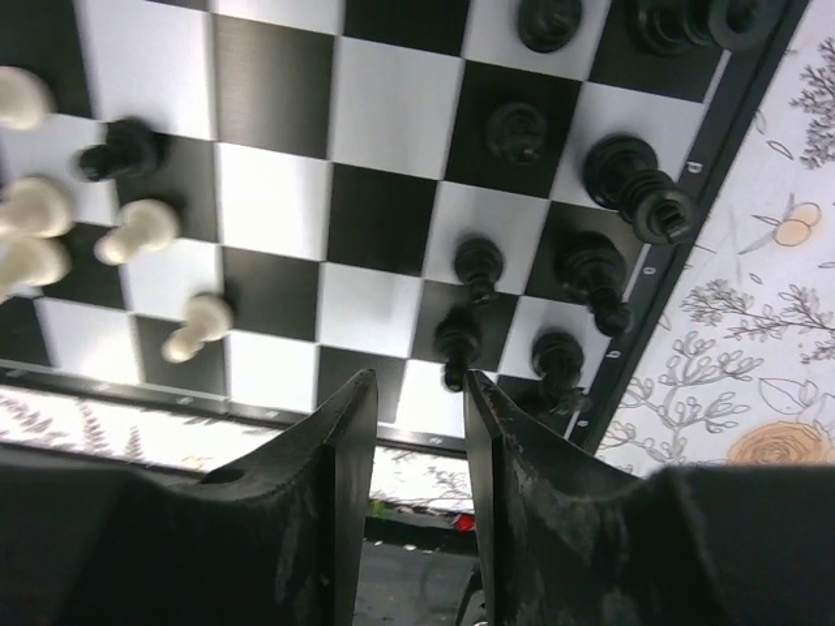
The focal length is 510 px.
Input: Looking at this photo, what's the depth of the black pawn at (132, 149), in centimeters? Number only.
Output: 13.5
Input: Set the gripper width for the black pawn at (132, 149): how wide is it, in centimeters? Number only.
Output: 2.2
